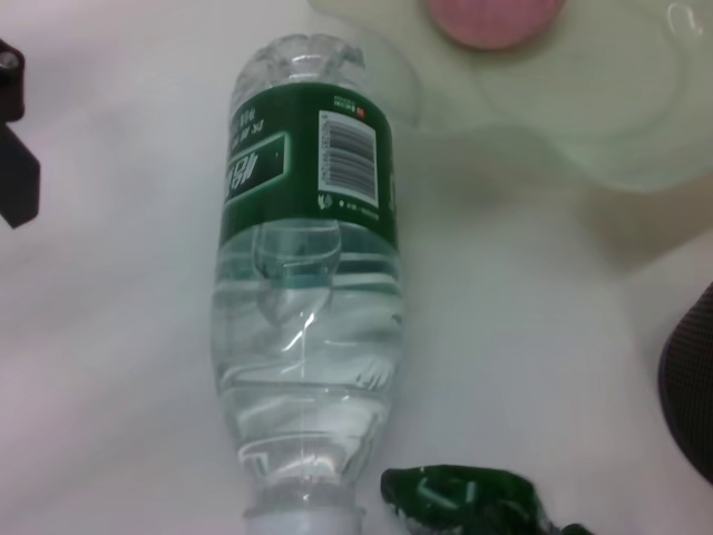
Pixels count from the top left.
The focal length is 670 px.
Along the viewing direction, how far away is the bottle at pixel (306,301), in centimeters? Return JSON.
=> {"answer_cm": 19.0}
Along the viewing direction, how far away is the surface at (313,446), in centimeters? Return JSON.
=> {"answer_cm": 18.0}
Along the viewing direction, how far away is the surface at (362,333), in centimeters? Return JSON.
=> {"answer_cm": 19.1}
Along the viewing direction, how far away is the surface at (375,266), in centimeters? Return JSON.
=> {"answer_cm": 20.2}
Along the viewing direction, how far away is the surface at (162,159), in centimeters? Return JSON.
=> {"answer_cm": 29.0}
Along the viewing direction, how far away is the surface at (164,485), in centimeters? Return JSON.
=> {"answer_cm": 22.2}
